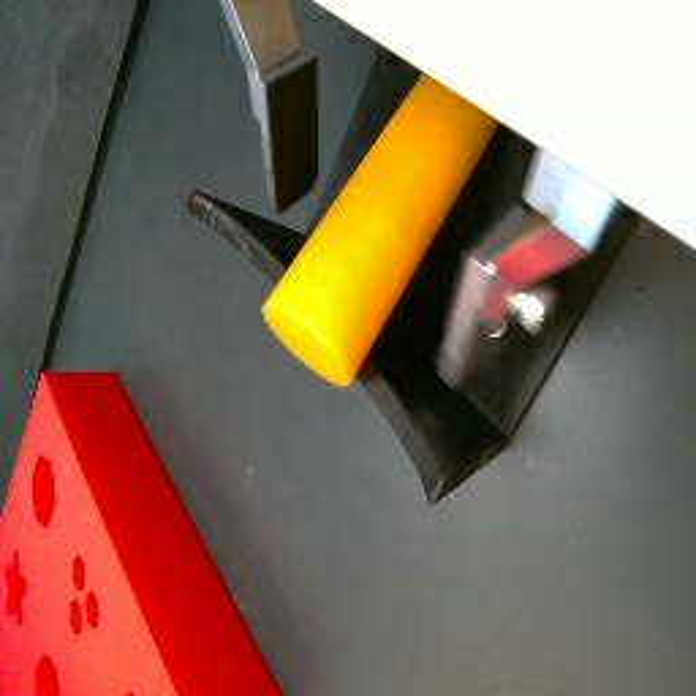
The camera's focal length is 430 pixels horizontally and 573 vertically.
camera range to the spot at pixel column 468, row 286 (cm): 11.5
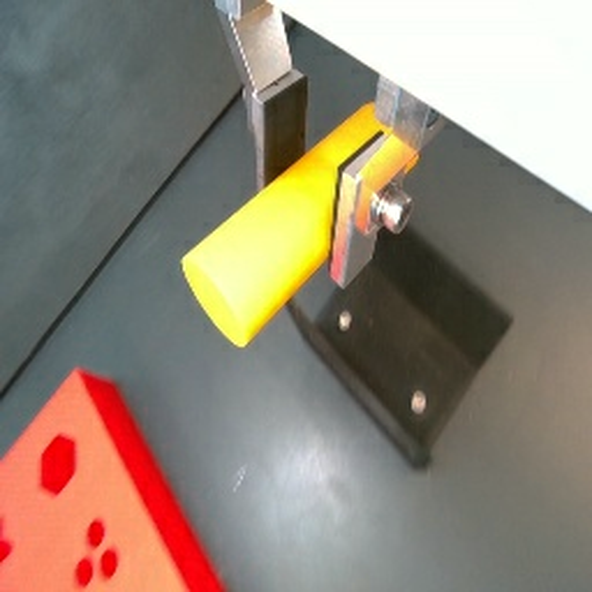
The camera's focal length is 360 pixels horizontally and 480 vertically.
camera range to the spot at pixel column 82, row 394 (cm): 30.1
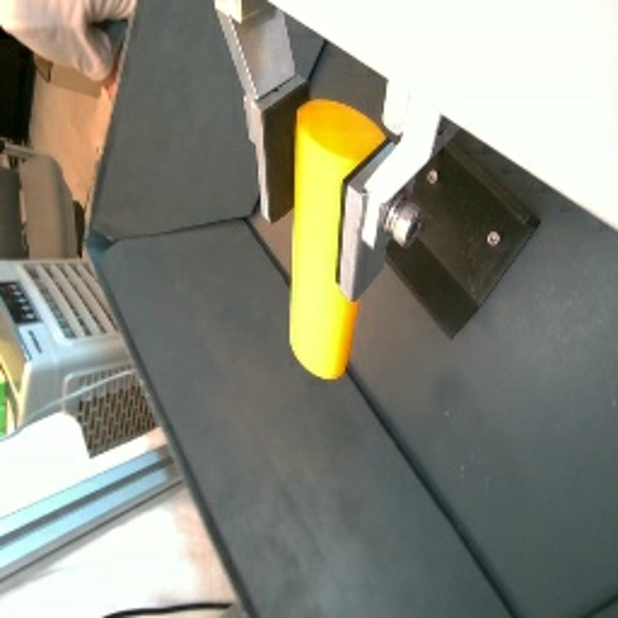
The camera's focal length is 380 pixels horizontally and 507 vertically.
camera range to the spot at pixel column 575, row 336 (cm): 32.6
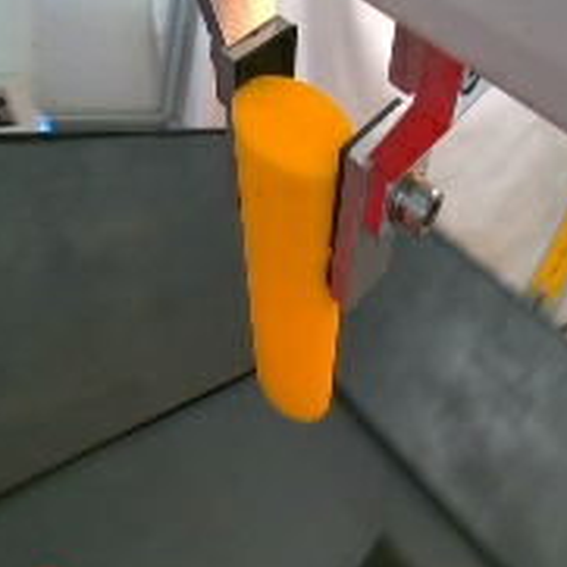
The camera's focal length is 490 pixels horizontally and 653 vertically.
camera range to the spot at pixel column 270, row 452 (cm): 50.6
